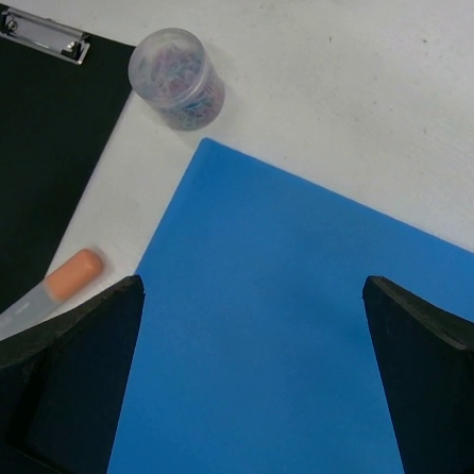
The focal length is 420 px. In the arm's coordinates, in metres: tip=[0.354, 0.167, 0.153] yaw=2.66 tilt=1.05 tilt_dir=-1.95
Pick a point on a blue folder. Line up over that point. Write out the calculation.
Blue folder: at (285, 336)
Where the gripper would land: (293, 296)
Error right in the picture ≈ -0.007 m
Error up in the picture ≈ -0.028 m
Picture right, in the arm's axes = (cos(yaw), sin(yaw)) = (cos(2.66), sin(2.66)) = (-0.886, 0.463)
Picture up, in the arm's axes = (-sin(yaw), cos(yaw)) = (-0.463, -0.886)
Move = error right × picture right + error up × picture up = -0.007 × (-0.886, 0.463) + (-0.028) × (-0.463, -0.886) = (0.019, 0.022) m
Target = tip + move = (0.354, 0.167) + (0.019, 0.022) = (0.373, 0.189) m
Length of the move = √(0.019² + 0.022²) = 0.029 m
Lined up before the move (within 0.02 m)? 0.029 ≥ 0.02, so no
